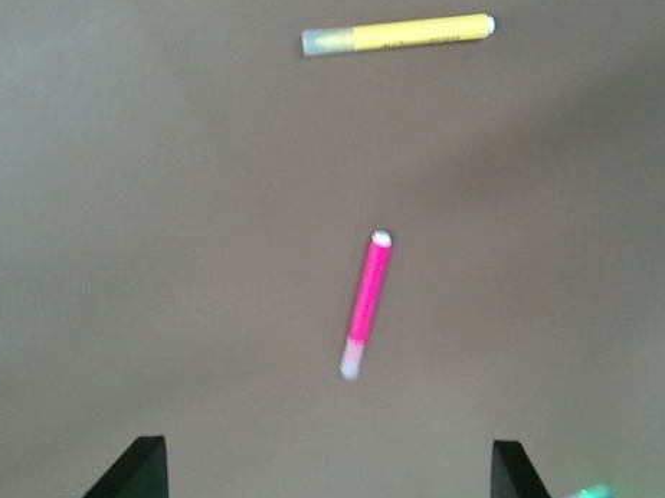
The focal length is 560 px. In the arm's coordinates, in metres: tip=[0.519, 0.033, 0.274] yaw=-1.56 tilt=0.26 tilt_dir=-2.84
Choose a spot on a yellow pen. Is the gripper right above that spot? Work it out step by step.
Yellow pen: pixel (397, 35)
Spot straight below the gripper: (324, 194)
Gap right in the picture ≈ 0.055 m
Gap up in the picture ≈ 0.113 m
Picture right, in the arm's axes = (cos(yaw), sin(yaw)) = (cos(-1.56), sin(-1.56)) = (0.011, -1.000)
Picture up, in the arm's axes = (-sin(yaw), cos(yaw)) = (1.000, 0.011)
Move = gap right × picture right + gap up × picture up = 0.055 × (0.011, -1.000) + 0.113 × (1.000, 0.011) = (0.114, -0.054) m
New position = tip + move = (0.519, 0.033) + (0.114, -0.054) = (0.633, -0.021) m
Length of the move = √(0.114² + (-0.054)²) = 0.126 m
Lined up (within 0.02 m)? 0.126 ≥ 0.02, so no
